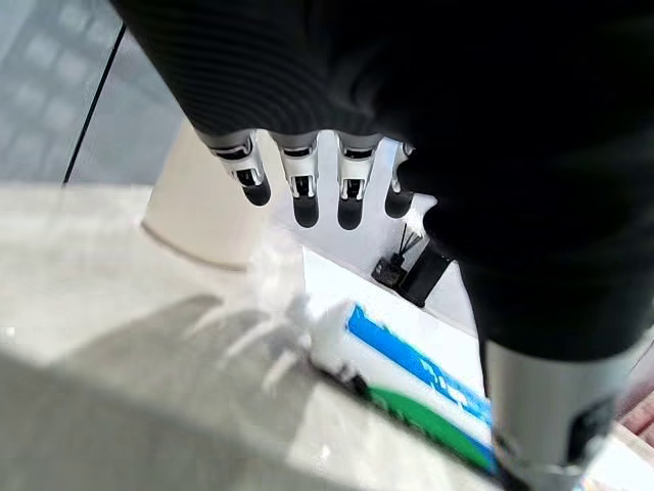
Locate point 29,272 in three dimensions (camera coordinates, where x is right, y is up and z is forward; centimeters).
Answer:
(-15.1, -0.5, 15.7)

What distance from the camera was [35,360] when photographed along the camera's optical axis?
0.120 m

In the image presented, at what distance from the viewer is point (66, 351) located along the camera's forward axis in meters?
0.129

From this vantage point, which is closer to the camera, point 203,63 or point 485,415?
point 203,63

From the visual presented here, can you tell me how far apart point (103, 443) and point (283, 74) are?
0.423 ft

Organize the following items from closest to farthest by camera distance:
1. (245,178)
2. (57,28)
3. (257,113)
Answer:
1. (257,113)
2. (245,178)
3. (57,28)

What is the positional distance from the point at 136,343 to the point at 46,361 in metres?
0.034

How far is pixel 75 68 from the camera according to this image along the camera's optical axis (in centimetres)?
46.9

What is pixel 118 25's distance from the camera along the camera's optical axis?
0.465 meters

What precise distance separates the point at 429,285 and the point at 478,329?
57.1 centimetres

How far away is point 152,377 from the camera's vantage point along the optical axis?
138 millimetres

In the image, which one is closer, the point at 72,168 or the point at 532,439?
the point at 532,439

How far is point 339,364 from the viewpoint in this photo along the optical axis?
0.588 ft

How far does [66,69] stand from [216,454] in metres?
0.615

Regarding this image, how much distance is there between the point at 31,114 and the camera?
0.474 metres

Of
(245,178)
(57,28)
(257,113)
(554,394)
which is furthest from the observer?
(57,28)

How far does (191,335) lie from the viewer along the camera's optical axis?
174 millimetres

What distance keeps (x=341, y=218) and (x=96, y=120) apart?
0.517 meters

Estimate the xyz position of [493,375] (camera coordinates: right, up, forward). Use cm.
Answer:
(3.5, -2.4, 6.8)

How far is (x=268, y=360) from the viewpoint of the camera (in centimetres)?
18.4

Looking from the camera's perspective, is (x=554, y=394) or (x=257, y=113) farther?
(x=257, y=113)

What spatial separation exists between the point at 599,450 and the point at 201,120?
0.129m

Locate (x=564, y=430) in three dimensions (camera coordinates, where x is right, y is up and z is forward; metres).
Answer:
(0.046, -0.033, 0.062)
